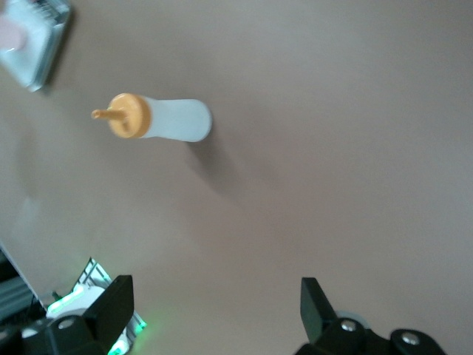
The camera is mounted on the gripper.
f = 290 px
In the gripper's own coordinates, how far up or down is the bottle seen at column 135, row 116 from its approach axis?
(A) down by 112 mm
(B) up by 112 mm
(B) up by 112 mm
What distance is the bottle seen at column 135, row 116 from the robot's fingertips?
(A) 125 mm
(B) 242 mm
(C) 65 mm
(B) 242 mm
